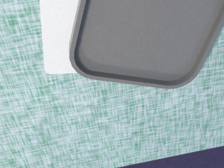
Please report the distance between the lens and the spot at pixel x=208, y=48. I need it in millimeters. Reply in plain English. The spot at pixel x=208, y=48 is at a depth of 438 mm.
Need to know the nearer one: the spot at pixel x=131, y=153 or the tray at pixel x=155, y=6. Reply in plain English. Of the tray at pixel x=155, y=6 and the spot at pixel x=131, y=153, the one nearer the lens is the tray at pixel x=155, y=6.
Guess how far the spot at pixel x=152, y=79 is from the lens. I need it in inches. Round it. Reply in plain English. The camera sees the spot at pixel x=152, y=79 at a depth of 18 in.
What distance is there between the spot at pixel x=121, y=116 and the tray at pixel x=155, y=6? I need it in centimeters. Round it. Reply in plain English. The direct distance between the spot at pixel x=121, y=116 and the tray at pixel x=155, y=6 works out to 18 cm.
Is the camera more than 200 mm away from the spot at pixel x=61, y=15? Yes
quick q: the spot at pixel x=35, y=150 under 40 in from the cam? Yes
